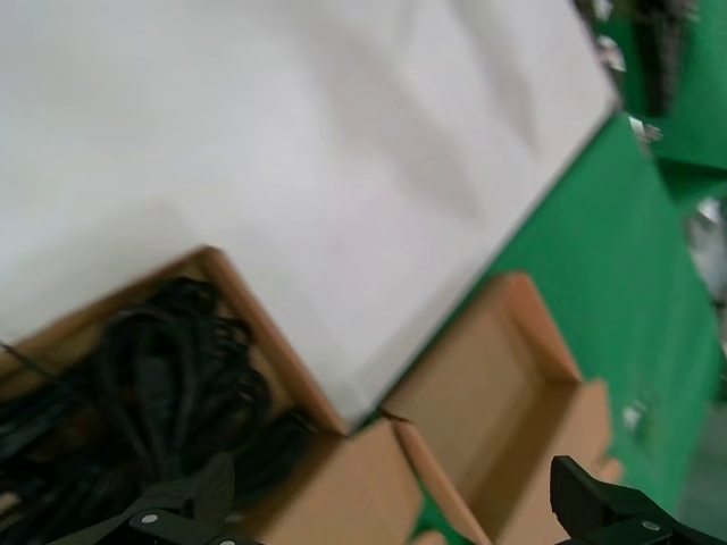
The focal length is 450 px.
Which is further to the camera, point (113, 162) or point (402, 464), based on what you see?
point (402, 464)

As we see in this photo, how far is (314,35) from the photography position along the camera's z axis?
0.435m

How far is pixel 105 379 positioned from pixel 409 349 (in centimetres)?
28.7

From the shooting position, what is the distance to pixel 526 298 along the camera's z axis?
54.4 cm

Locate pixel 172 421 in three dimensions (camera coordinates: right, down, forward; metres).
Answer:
(-0.123, 0.093, 0.280)

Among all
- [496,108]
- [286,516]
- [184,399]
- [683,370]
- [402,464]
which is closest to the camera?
[184,399]

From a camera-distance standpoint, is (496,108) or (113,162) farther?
(496,108)

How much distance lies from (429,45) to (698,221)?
3214 mm

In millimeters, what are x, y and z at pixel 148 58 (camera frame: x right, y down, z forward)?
(-169, -169, 342)

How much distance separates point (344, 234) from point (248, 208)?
0.099 meters

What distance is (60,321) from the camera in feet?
0.844

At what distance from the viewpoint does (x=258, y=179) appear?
388 mm

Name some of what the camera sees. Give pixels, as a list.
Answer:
- cords [138, 387]

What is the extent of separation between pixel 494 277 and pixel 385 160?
7.87 inches

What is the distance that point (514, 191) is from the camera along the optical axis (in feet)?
1.988

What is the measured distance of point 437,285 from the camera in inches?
19.85

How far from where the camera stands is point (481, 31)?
593 millimetres

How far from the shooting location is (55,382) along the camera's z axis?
0.269 metres
